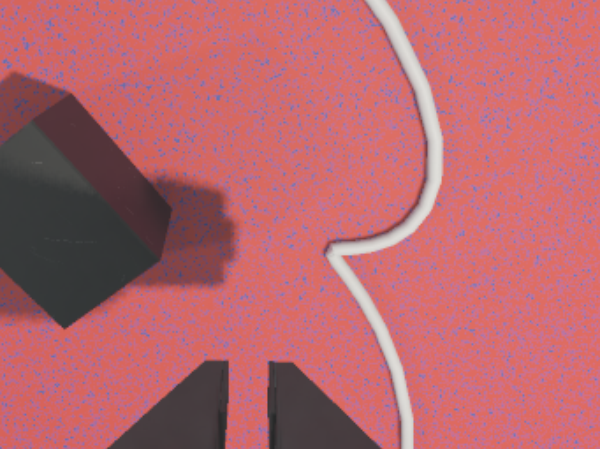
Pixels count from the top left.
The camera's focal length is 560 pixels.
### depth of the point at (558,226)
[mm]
283 mm

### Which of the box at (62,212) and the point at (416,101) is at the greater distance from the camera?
the point at (416,101)

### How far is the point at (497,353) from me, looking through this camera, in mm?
308 mm

